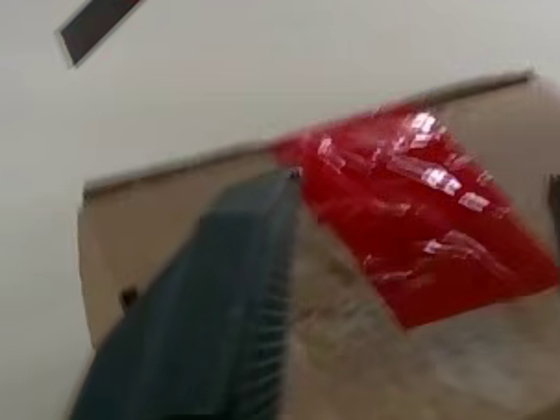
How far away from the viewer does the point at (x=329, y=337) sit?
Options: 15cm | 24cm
15cm
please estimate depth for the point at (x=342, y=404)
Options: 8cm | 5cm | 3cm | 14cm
14cm
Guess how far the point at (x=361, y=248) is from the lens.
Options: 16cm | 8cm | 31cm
16cm
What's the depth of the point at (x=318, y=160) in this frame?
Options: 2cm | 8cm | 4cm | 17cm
17cm
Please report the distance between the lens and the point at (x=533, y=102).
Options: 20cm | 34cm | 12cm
20cm
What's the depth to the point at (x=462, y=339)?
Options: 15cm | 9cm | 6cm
15cm
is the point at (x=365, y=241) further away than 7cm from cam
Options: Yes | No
Yes
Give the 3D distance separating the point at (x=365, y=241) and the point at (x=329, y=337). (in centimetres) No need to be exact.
2cm
